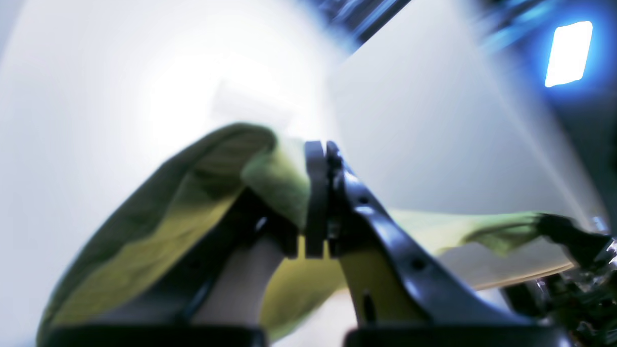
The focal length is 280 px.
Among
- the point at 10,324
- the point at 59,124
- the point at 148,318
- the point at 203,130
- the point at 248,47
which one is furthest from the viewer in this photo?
the point at 248,47

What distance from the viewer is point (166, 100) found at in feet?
1.842

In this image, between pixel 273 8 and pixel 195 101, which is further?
pixel 273 8

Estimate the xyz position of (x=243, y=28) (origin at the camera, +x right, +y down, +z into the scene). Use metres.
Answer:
(-0.215, -0.480, 0.908)

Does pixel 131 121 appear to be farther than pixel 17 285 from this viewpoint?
Yes

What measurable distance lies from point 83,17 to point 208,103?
11.11 inches

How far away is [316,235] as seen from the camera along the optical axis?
9.7cm

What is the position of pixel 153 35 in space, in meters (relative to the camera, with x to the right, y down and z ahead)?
(-0.362, -0.322, 0.641)

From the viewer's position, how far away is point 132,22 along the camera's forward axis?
62.1 centimetres

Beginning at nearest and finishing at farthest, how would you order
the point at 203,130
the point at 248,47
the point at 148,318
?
the point at 148,318, the point at 203,130, the point at 248,47

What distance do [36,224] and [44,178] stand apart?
0.214 ft

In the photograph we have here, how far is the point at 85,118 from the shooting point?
0.439m

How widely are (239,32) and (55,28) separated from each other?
1.606ft

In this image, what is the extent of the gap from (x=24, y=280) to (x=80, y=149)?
19.0 cm

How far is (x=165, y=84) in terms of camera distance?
22.95 inches

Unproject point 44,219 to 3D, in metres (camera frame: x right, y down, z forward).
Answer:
(-0.340, 0.059, 0.349)

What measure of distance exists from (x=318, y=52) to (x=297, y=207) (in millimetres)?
1248

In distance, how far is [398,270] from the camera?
0.204 ft

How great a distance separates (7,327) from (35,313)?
0.080 ft

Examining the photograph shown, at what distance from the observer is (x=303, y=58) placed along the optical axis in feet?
3.584

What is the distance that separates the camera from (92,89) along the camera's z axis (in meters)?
0.471

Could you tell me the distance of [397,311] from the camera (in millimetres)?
62

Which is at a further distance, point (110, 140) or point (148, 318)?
point (110, 140)
